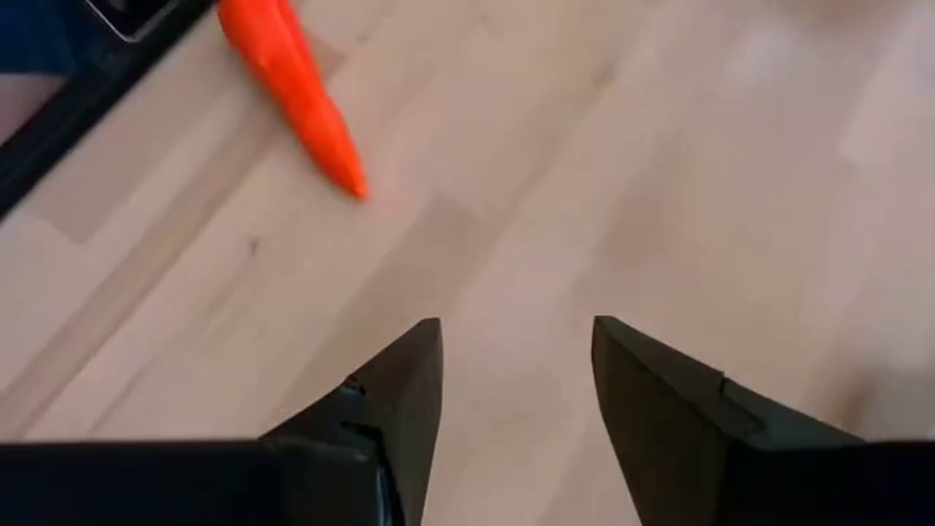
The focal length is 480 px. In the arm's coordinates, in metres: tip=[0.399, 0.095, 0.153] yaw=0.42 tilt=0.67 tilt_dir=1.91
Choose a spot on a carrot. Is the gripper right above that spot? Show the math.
Carrot: pixel (292, 88)
Going straight down, the gripper lands at: (467, 383)
Offset right in the picture ≈ -0.101 m
Offset up in the picture ≈ 0.160 m
Picture right, in the arm's axes = (cos(yaw), sin(yaw)) = (cos(0.42), sin(0.42)) = (0.913, 0.408)
Picture up, in the arm's axes = (-sin(yaw), cos(yaw)) = (-0.408, 0.913)
Move = offset right × picture right + offset up × picture up = -0.101 × (0.913, 0.408) + 0.160 × (-0.408, 0.913) = (-0.157, 0.105) m
Target = tip + move = (0.399, 0.095) + (-0.157, 0.105) = (0.242, 0.200) m
Length of the move = √((-0.157)² + 0.105²) = 0.189 m
Lined up (within 0.02 m)? 0.189 ≥ 0.02, so no
